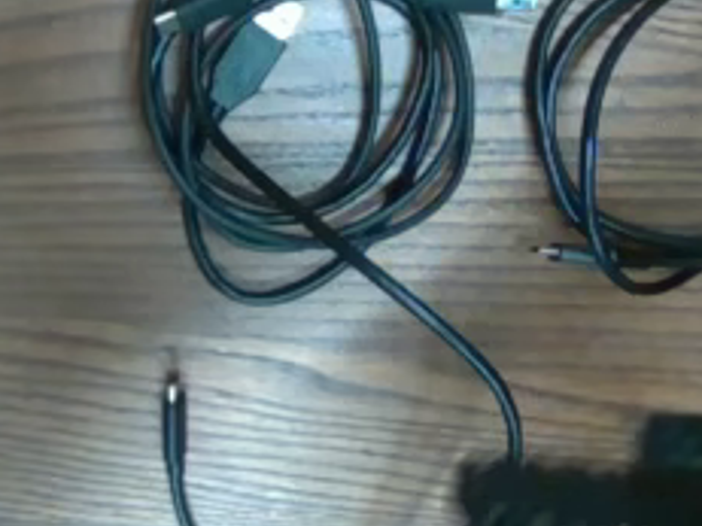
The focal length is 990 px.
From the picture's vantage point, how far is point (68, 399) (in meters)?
0.337

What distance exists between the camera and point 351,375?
35.2 cm

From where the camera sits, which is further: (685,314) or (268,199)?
(685,314)

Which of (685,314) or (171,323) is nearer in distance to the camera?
(171,323)

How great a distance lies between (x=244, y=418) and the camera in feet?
1.145

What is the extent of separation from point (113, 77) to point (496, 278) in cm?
14.8

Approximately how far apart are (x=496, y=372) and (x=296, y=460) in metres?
0.079

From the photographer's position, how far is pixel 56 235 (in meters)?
0.326

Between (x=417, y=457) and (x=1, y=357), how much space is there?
15.1cm

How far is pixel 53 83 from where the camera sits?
31.6 cm

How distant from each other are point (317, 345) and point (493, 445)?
3.07 inches

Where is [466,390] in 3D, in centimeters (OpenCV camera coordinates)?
(4.2, 4.7, 36.1)

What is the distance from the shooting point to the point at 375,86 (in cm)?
33.0

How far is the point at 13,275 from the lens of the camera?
32.6 cm

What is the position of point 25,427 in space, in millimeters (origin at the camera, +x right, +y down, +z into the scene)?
(-111, 56, 336)

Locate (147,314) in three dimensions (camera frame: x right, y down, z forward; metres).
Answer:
(-0.069, 0.018, 0.336)

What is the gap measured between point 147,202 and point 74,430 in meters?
0.083

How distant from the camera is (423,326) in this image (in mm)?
353

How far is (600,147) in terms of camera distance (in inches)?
13.82
